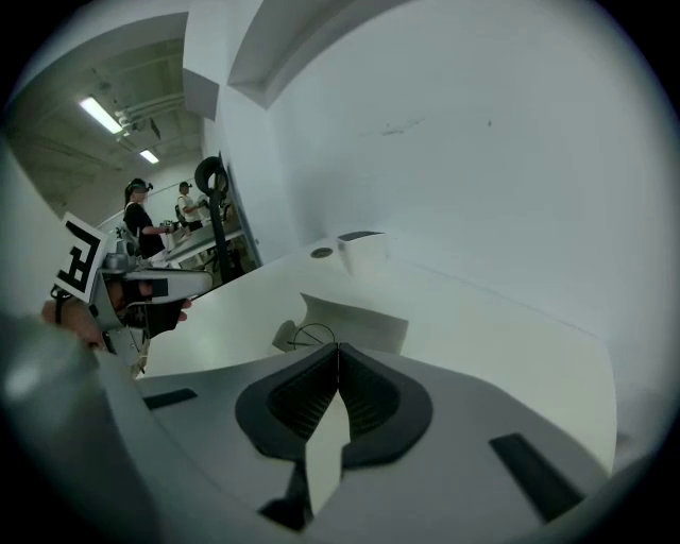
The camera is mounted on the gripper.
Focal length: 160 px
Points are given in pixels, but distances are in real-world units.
point-to-point distance the point at (218, 312)–the point at (204, 349):
92 mm
the point at (485, 285)–the point at (257, 342) distance:
407 mm
line length the point at (255, 167) to the point at (238, 363):
687 mm
farthest of the point at (358, 292) and the point at (257, 342):
The point at (358, 292)
the point at (485, 285) distance from viewpoint:
238 mm
